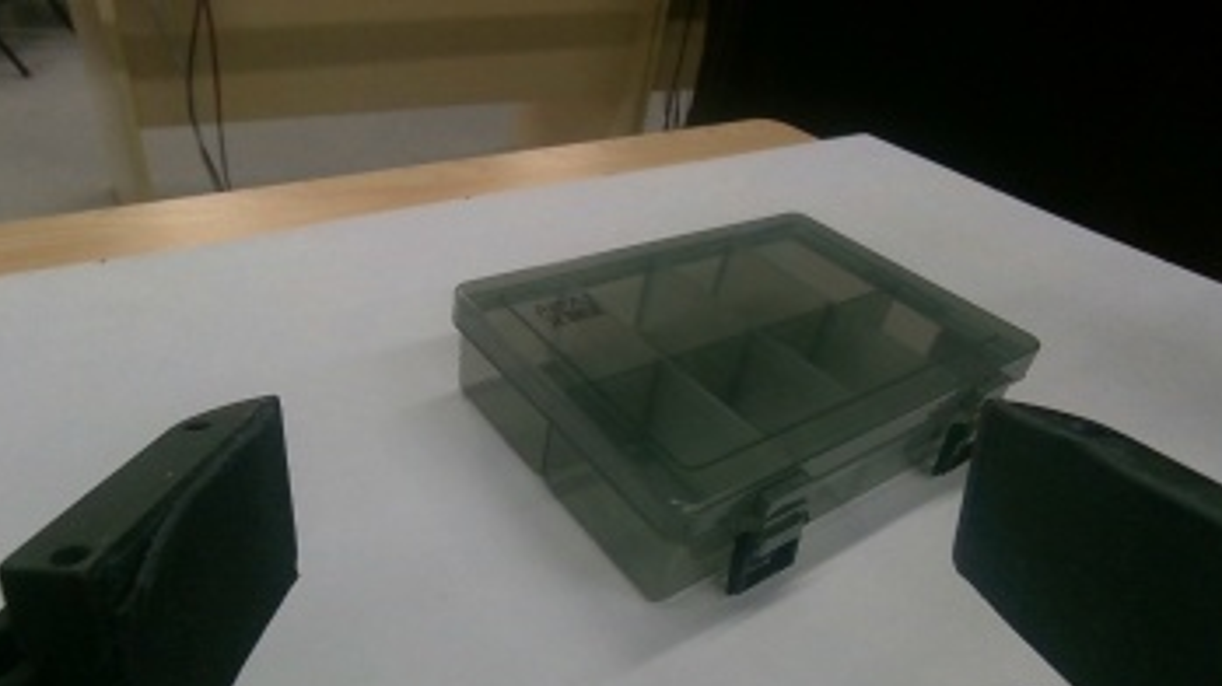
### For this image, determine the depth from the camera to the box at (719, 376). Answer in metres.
Depth: 0.273 m.

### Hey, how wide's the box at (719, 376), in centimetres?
Around 21.2 cm, I'd say.

